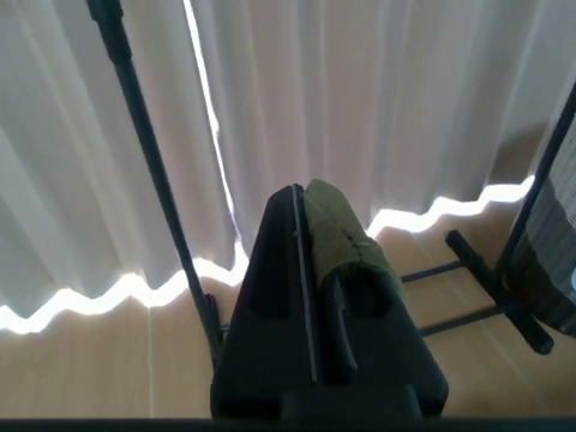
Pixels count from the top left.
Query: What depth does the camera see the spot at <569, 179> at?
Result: About 770 mm
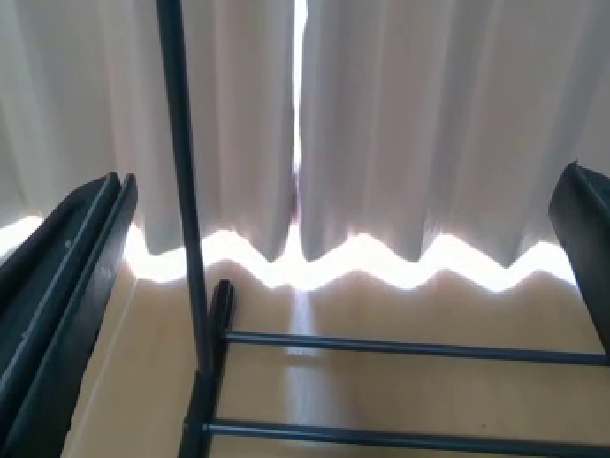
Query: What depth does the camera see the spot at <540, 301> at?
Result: About 1022 mm
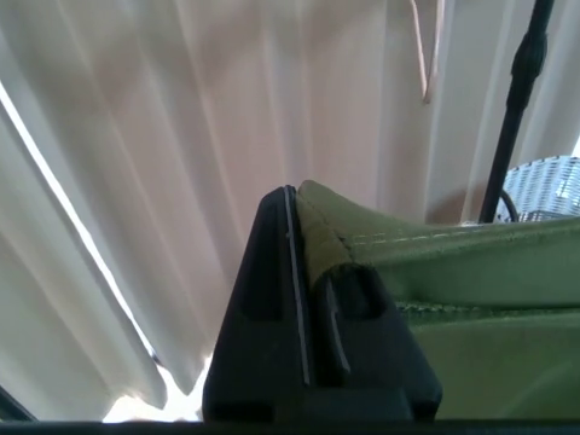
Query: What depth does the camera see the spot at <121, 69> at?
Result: About 563 mm
